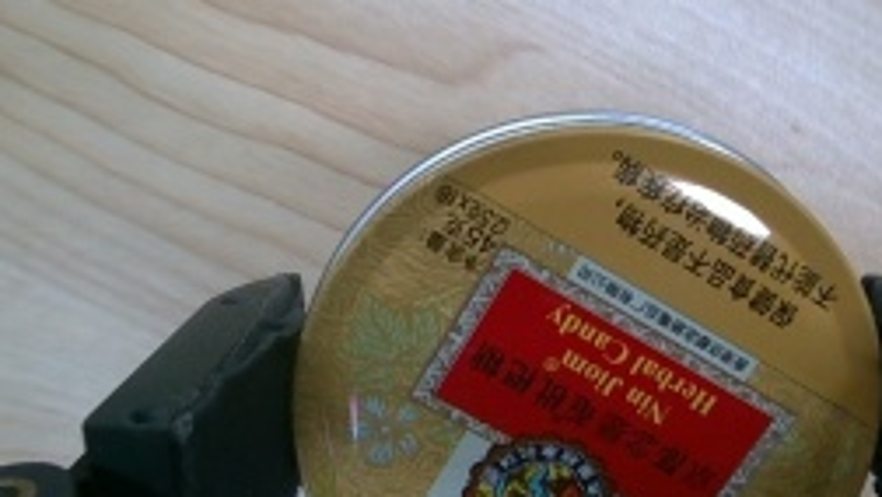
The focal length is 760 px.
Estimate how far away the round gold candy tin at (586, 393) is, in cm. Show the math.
Actual span ≈ 5.9 cm
Endpoints: (295, 393), (876, 393)
Span in pixels = 876 - 295 = 581 px
Distance from the camera = focal length × actual span / span in pixels = 760 × 5.9 / 581 = 7.7 cm
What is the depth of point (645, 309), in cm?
7.3
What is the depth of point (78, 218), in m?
0.15
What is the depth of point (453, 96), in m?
0.14
